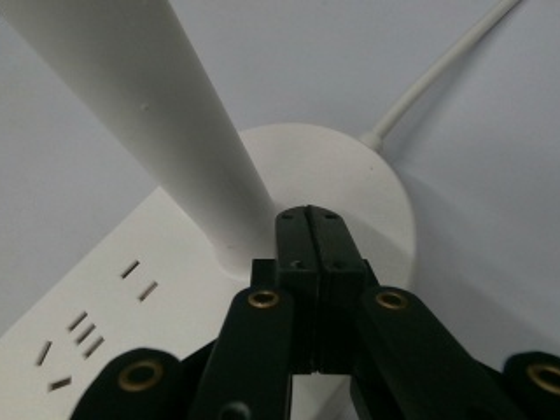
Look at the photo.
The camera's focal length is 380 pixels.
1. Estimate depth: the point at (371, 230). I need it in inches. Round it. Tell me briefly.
The point at (371, 230) sits 5 inches from the camera.
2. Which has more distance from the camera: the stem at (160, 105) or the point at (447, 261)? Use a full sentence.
Ranking the point at (447, 261) and the stem at (160, 105) by depth, the farther comes out as the point at (447, 261).
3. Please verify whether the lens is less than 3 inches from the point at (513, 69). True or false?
False
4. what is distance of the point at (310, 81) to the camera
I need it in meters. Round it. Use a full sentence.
Seen from the camera, the point at (310, 81) lies at a depth of 0.20 meters.
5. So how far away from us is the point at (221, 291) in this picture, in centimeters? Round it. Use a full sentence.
The point at (221, 291) has a depth from the camera of 12 centimeters.
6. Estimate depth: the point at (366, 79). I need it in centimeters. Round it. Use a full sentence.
Measured from the camera, the point at (366, 79) is 19 centimeters away.
